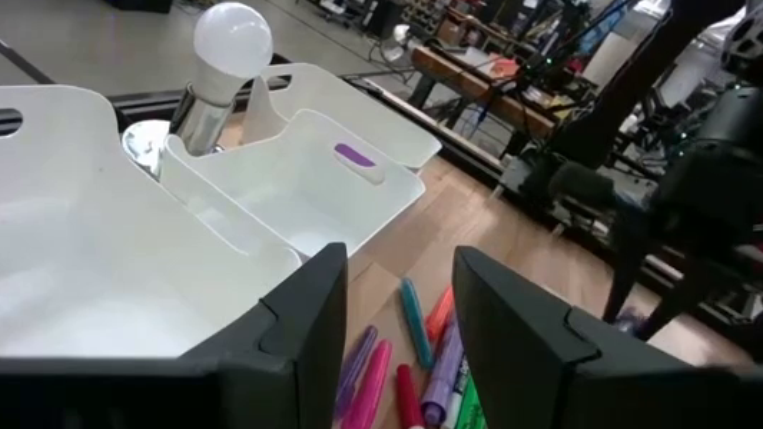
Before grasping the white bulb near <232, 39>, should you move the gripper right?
no
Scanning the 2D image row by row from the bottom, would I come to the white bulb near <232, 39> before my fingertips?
no
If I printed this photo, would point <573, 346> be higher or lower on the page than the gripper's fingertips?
lower
